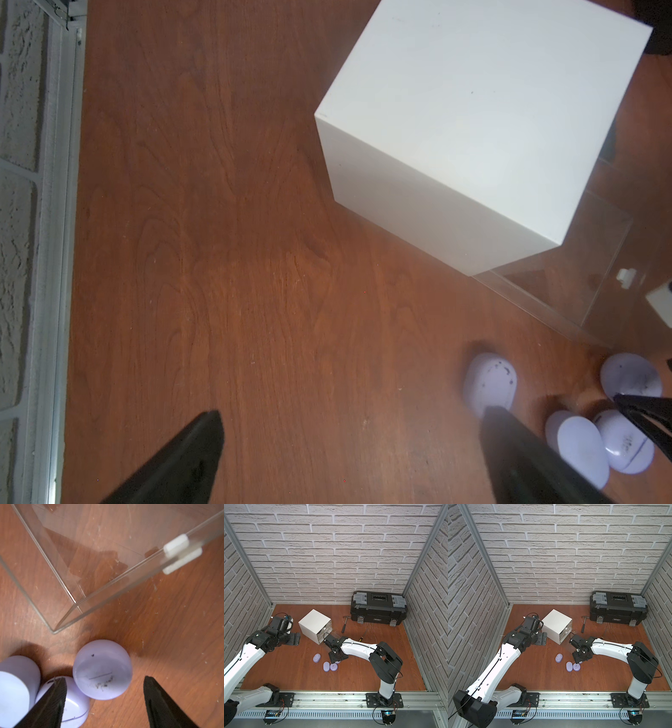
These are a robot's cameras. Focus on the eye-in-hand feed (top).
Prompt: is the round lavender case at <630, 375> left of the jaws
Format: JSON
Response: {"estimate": false}

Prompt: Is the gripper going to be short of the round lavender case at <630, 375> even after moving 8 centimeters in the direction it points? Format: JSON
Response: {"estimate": true}

